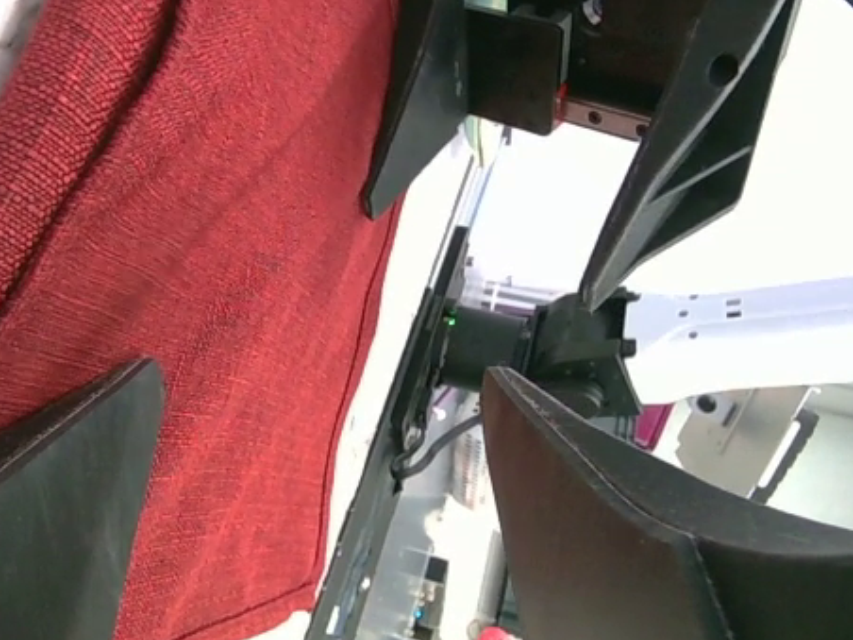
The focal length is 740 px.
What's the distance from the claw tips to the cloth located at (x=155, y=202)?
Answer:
approx. 46 millimetres
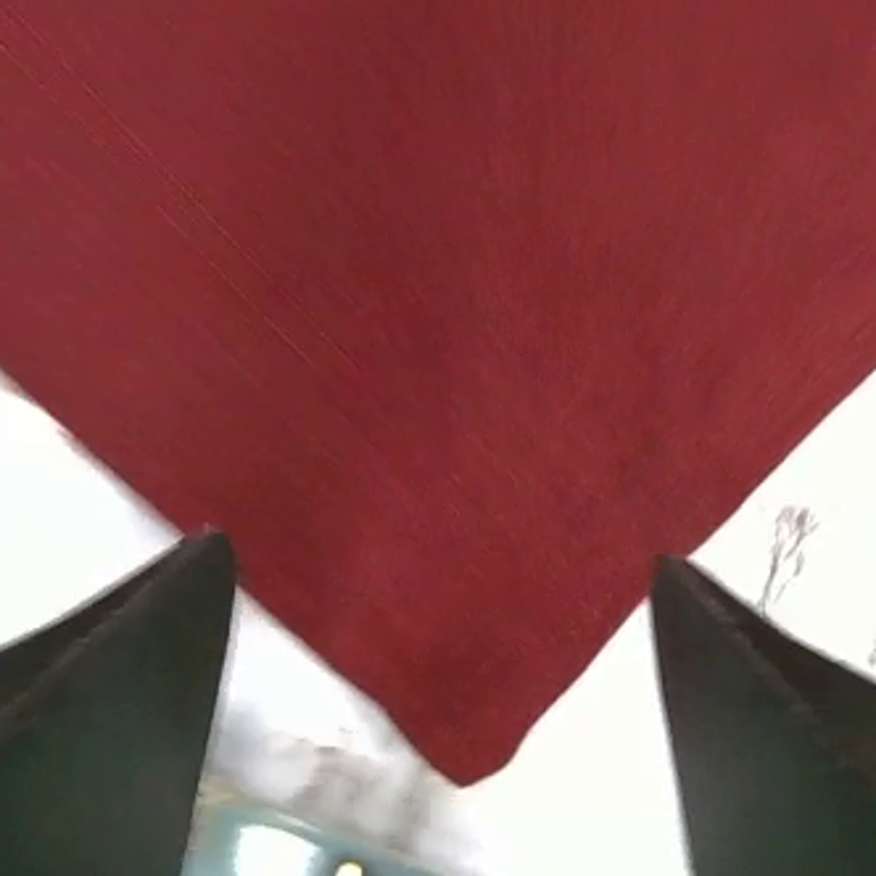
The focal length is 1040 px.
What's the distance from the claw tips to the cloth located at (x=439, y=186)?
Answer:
approx. 98 millimetres
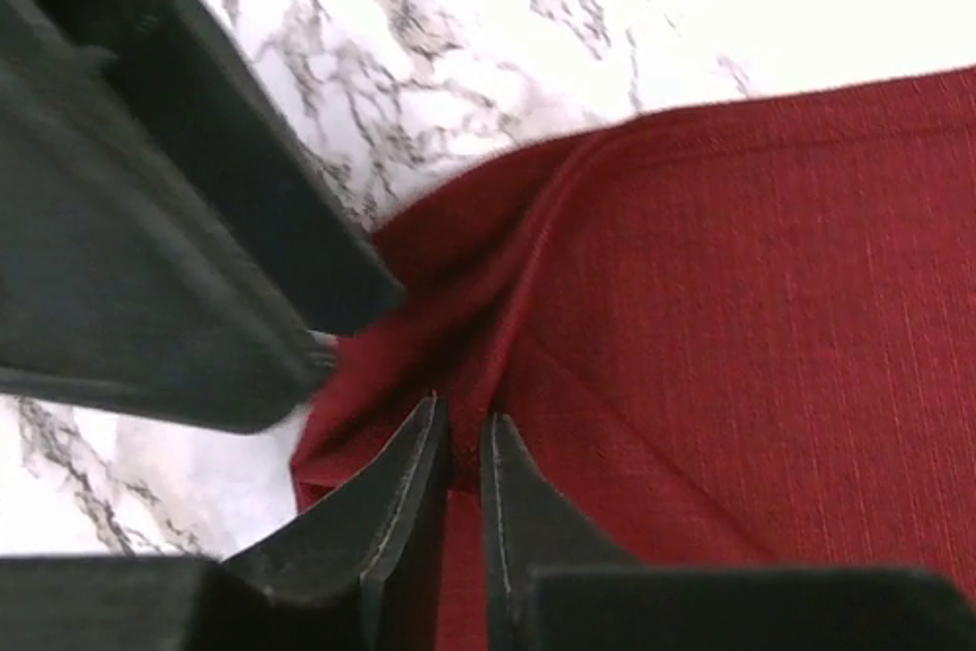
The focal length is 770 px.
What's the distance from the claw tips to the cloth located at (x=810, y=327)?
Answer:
approx. 92 millimetres
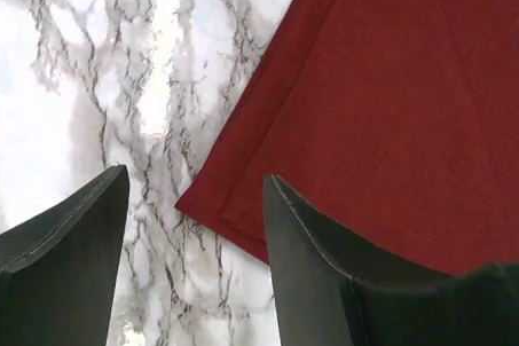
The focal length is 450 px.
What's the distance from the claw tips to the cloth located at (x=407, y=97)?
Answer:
approx. 166 millimetres
